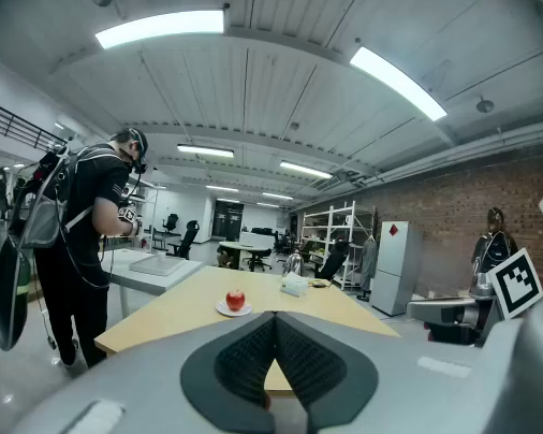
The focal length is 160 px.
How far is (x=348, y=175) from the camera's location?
391.2cm

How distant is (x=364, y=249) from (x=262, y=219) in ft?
12.28

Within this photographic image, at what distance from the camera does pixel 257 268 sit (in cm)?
432.1

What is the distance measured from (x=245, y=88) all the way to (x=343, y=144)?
6.439 ft

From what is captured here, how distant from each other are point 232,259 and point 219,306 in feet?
10.39

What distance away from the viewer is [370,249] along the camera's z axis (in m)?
2.73

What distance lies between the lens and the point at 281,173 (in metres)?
4.88

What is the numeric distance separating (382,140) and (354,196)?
2.08 m

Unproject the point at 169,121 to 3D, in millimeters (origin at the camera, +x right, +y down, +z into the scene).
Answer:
(-1937, -1862, 2621)

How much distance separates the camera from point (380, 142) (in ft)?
8.02

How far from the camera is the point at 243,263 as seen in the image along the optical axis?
4536 millimetres

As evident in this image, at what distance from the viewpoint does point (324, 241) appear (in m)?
4.36

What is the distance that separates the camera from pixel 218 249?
369.1 centimetres

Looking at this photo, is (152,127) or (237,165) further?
(237,165)

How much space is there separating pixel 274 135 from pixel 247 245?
214.6cm

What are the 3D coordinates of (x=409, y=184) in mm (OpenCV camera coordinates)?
(2684, -706, 2616)

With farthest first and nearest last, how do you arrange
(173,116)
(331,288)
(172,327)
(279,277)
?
(173,116) > (279,277) > (331,288) > (172,327)

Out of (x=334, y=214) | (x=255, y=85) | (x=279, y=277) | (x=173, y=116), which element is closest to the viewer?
(x=279, y=277)

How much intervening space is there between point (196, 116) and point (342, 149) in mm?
2776

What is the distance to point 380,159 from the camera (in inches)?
117.02

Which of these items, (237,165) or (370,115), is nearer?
(370,115)

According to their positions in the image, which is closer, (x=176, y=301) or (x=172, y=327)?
(x=172, y=327)

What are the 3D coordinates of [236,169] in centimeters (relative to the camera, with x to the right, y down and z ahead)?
(-103.1, -143.5, 473.9)
